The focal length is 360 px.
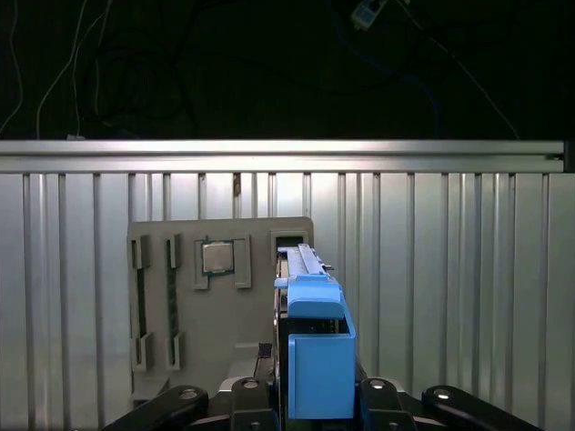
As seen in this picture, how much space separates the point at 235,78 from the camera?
118.0 centimetres

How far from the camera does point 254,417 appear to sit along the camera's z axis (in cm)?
8.9

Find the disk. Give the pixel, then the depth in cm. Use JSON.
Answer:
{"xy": [311, 348], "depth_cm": 10.7}

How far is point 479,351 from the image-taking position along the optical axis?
41.8 centimetres

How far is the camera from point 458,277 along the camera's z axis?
16.40 inches

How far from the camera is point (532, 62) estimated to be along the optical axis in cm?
121.4

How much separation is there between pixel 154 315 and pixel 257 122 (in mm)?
870

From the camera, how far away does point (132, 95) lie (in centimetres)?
118.3

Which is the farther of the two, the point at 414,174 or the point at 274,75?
the point at 274,75

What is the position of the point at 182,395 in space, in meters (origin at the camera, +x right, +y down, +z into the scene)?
(-0.030, 0.051, 0.101)

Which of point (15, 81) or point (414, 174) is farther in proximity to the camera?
point (15, 81)

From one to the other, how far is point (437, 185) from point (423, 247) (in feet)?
0.244

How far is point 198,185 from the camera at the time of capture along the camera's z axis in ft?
1.350

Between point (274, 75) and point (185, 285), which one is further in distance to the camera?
point (274, 75)

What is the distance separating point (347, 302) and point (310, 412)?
32.0 centimetres

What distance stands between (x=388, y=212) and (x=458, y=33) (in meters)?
1.105

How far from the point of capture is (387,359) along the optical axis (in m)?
0.416

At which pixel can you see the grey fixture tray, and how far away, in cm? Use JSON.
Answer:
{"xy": [169, 235], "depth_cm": 38.0}

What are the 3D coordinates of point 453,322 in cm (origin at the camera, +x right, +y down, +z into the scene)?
(19.5, 12.5, 41.7)
